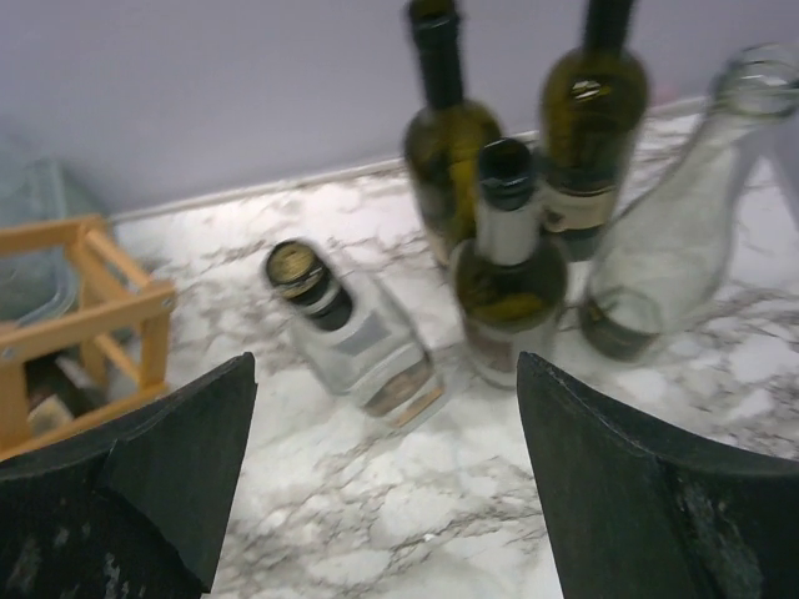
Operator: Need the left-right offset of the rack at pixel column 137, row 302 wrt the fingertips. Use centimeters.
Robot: 18.7 centimeters left
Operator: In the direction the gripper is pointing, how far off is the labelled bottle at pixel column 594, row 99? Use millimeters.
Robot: 220 millimeters
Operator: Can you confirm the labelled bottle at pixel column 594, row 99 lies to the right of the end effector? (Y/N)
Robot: Y
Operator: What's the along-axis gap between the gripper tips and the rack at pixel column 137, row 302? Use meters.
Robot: 0.149 meters
